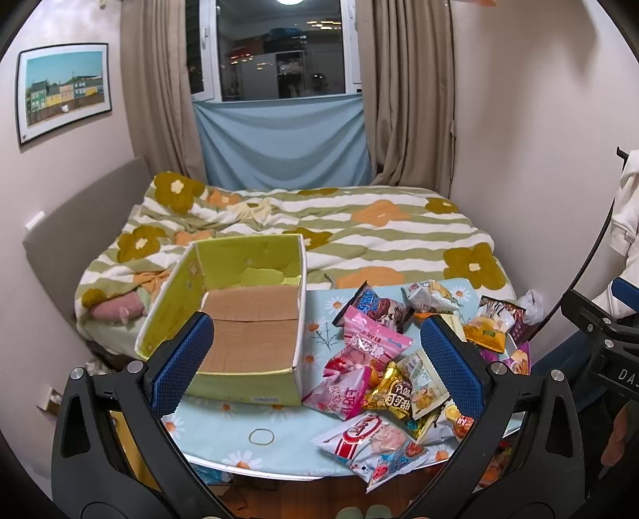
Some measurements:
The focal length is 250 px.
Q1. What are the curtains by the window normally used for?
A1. They are used to block light and give privacy.

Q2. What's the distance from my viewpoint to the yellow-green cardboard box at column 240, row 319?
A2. Maybe 0.464 m.

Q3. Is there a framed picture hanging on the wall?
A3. Yes, on the left wall.

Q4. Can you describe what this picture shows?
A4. A bedroom is seen from behind a black two-armed gripper setup, with an open box and a pile of colourful snack packets on a light blue table in front of a bed.

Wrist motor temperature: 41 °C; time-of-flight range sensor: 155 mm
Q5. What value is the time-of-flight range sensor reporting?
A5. 155 mm

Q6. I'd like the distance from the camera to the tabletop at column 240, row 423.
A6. Approximately 0.291 m.

